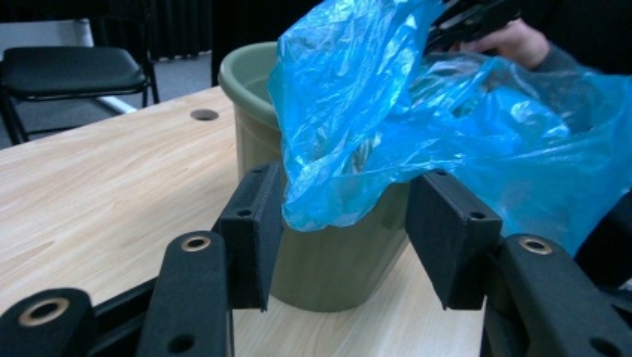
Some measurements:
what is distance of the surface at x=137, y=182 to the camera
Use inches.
16.3 in
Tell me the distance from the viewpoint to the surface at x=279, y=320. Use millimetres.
295 mm
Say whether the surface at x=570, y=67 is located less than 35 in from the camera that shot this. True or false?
True
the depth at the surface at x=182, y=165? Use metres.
0.458 m
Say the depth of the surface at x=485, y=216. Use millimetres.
74 mm
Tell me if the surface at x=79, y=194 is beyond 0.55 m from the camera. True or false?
False
